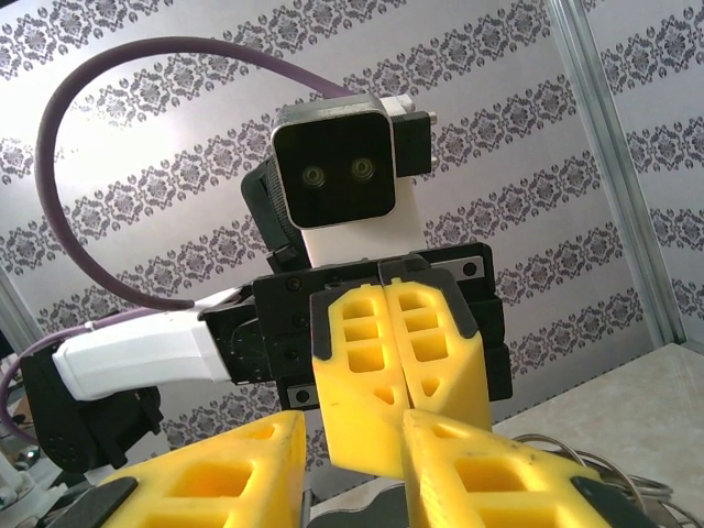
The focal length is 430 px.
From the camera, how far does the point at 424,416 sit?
0.280ft

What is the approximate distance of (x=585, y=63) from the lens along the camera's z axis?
0.697m

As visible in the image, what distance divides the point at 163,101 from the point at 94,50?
123 millimetres

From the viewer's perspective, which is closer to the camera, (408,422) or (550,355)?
(408,422)

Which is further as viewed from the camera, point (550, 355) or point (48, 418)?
point (550, 355)

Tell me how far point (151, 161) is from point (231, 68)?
0.640 ft

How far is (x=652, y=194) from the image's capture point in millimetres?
708

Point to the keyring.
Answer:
(582,462)

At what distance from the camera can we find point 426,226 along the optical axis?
74.7 centimetres

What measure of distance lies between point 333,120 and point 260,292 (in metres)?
0.072

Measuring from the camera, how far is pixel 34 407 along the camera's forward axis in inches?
14.80

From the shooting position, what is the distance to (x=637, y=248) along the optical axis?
2.500 ft

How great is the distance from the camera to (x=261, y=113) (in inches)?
27.28

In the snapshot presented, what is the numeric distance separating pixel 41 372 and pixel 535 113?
76.5 cm

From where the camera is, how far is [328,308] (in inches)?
5.75

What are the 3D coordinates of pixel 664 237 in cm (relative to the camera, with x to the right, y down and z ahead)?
(53.0, -5.4, 72.6)

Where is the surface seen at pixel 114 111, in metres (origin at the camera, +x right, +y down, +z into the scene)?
(-0.373, -0.247, 0.674)

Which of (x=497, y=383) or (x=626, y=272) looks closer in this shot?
(x=497, y=383)
